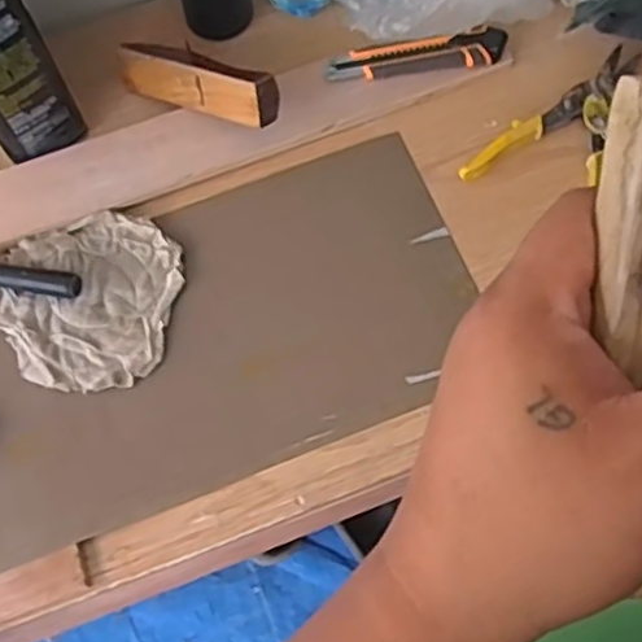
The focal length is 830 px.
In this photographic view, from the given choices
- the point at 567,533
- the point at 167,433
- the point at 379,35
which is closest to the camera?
the point at 567,533

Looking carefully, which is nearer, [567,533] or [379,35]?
[567,533]

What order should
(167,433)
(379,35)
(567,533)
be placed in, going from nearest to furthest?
(567,533), (167,433), (379,35)

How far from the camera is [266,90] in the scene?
0.800 m

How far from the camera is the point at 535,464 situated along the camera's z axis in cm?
20.5

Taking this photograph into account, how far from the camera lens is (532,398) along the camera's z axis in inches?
8.20

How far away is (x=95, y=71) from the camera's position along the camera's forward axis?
934 mm

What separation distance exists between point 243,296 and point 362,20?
31.8cm

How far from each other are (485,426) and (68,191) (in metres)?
0.714

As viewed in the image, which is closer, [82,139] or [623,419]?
[623,419]

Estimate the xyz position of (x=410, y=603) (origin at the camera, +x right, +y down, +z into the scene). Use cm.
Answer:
(2.3, 7.2, 21.6)

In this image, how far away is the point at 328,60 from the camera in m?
0.877

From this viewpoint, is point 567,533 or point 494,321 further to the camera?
point 494,321

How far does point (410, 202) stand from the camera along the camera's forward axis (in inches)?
33.65

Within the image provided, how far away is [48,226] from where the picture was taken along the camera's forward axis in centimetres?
83.4

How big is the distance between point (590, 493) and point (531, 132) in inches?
28.19

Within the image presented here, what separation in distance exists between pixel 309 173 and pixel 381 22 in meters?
0.172

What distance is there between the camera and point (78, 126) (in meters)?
0.885

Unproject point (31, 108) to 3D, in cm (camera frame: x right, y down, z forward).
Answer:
(-28.0, -20.7, 80.5)

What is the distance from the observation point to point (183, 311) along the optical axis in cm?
81.5

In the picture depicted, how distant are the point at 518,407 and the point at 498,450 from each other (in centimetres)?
1.2

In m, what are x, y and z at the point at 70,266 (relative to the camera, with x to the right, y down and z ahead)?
(-0.245, -0.054, 0.820)
